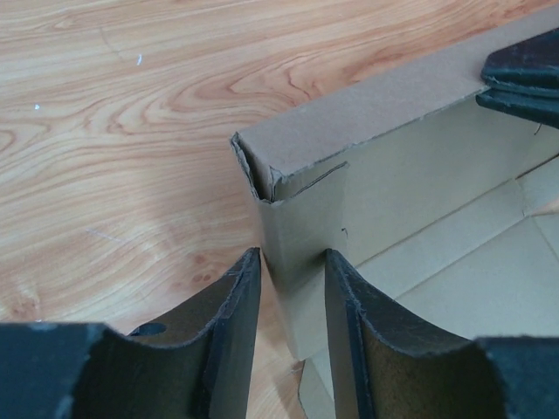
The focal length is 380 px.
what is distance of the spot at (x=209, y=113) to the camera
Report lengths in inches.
Around 9.3 inches

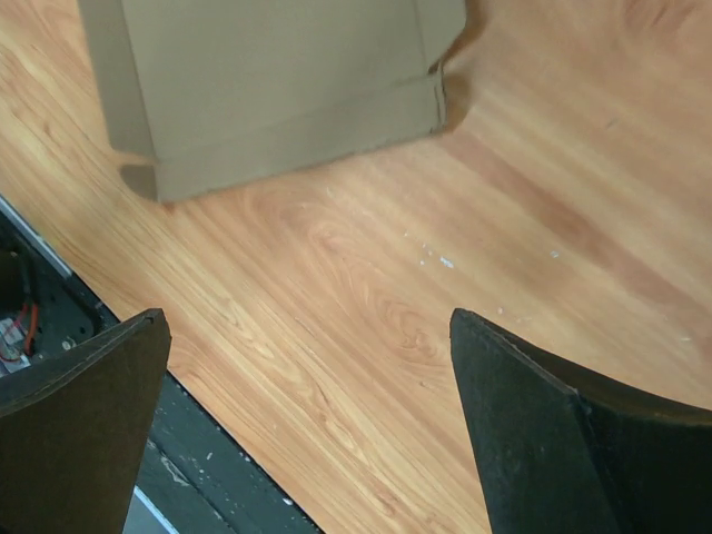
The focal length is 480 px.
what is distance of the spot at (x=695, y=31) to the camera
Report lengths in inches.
Around 8.3 inches

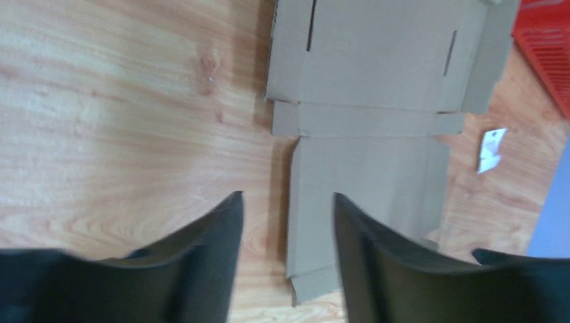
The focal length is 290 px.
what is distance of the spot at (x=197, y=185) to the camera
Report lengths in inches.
Around 8.4 inches

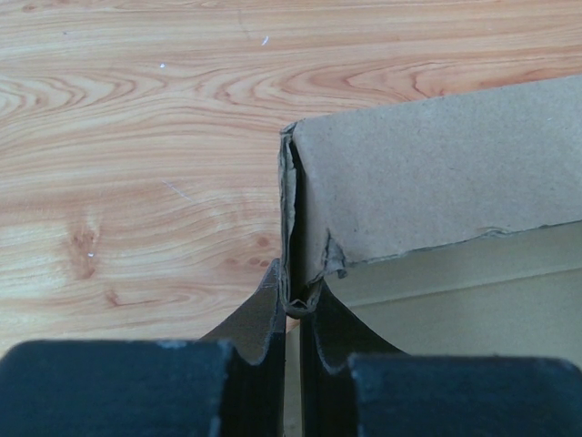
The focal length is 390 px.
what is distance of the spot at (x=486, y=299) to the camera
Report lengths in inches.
Around 7.3 inches

